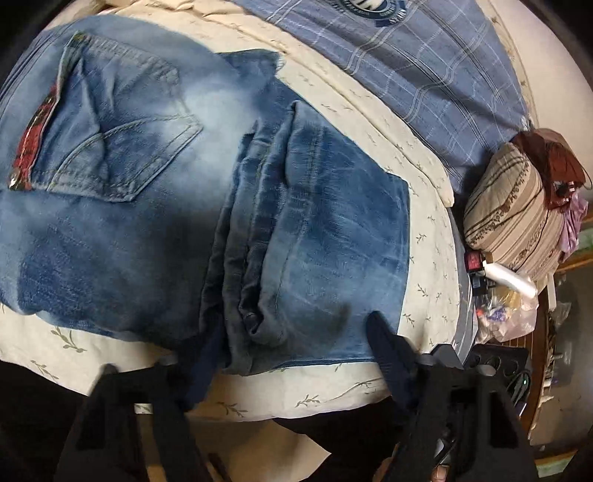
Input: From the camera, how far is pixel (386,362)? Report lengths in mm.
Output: roughly 83 millimeters
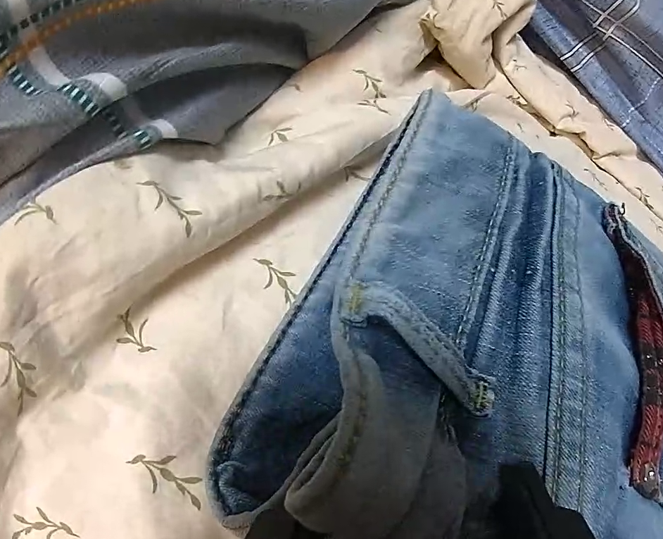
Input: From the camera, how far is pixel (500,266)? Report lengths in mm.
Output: roughly 120 millimeters
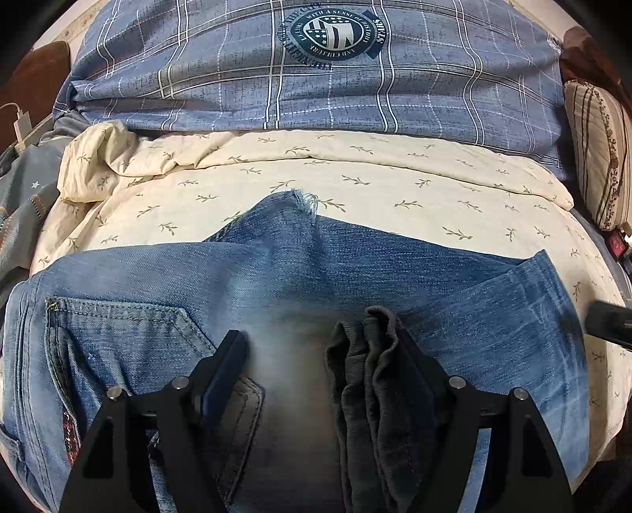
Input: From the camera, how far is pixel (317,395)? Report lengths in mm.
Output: roughly 91 millimeters
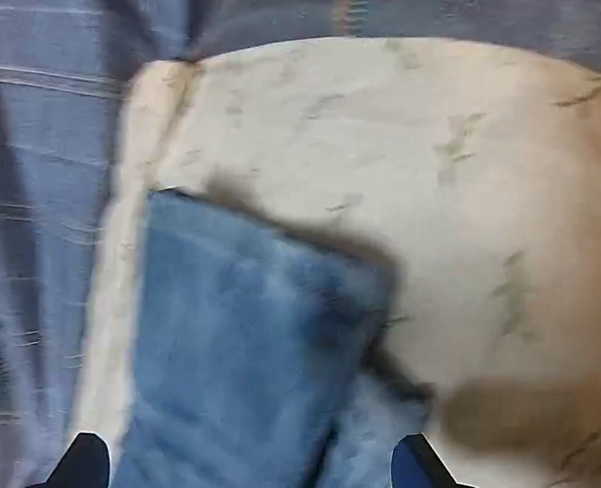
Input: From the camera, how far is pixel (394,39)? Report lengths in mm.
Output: roughly 184 millimeters
